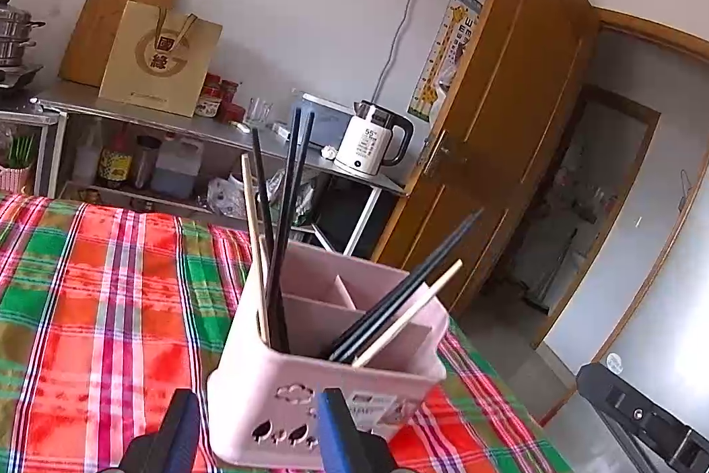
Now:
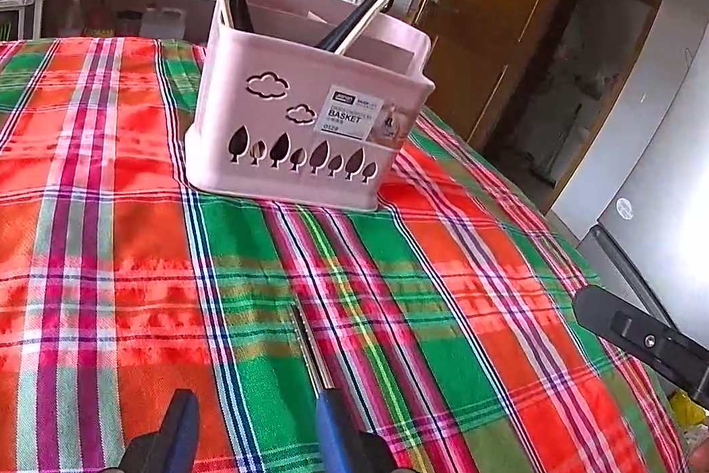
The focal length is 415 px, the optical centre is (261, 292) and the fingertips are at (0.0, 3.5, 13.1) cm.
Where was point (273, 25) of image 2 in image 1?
[305, 316]
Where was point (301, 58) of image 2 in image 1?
[328, 373]
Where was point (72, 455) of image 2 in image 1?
out of view
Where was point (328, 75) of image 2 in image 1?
[350, 383]
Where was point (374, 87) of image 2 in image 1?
[390, 388]
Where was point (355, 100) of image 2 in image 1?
[371, 398]
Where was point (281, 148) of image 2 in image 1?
[299, 433]
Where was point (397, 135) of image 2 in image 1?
[405, 417]
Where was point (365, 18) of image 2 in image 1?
[390, 332]
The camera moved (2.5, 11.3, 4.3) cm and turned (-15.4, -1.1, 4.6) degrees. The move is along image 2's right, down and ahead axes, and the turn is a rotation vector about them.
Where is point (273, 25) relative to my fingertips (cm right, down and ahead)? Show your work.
Same point in image 1: (305, 316)
Lens distortion: too large to triangulate
Depth ≈ 23.3 cm
Right of the camera ≈ 0.8 cm
Down from the camera ≈ -17.6 cm
From the fingertips = (right, down, depth) - fingertips = (0.8, -17.6, 23.3) - (0.0, 3.5, 13.1) = (0.8, -21.1, 10.2) cm
Between the fingers? no
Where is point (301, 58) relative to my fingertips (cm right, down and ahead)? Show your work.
Same point in image 1: (328, 373)
Lens distortion: too large to triangulate
Depth ≈ 21.1 cm
Right of the camera ≈ 2.4 cm
Down from the camera ≈ -13.5 cm
From the fingertips = (right, down, depth) - fingertips = (2.4, -13.5, 21.1) - (0.0, 3.5, 13.1) = (2.4, -17.0, 8.0) cm
Between the fingers? no
